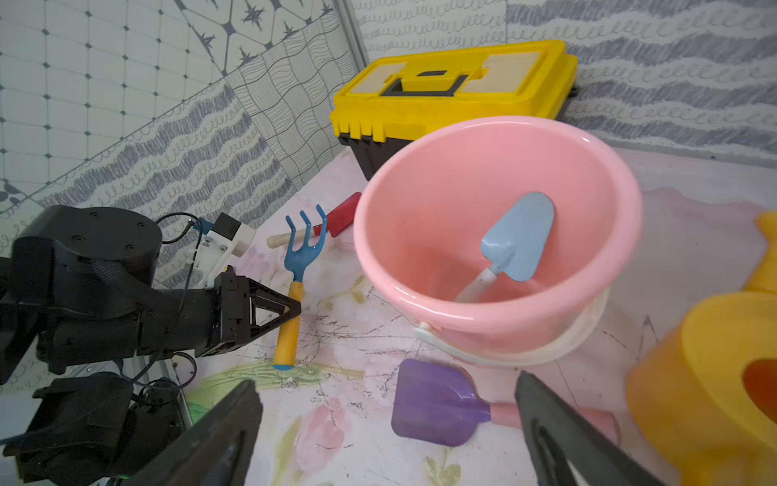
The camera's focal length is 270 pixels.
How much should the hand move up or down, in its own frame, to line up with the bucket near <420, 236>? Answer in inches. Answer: down: 2.7in
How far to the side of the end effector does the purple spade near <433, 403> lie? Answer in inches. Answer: right: 2.0in
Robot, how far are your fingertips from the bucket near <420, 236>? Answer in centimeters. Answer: about 26.9cm
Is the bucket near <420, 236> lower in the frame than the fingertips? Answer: no
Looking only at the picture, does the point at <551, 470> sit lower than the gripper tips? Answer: yes
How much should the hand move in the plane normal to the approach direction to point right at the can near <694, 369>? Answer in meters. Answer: right: 0.190m; down: 0.055m
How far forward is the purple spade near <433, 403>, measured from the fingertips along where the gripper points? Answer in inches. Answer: about 5.1in
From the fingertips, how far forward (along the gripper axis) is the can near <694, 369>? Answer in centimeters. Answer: about 5.5cm
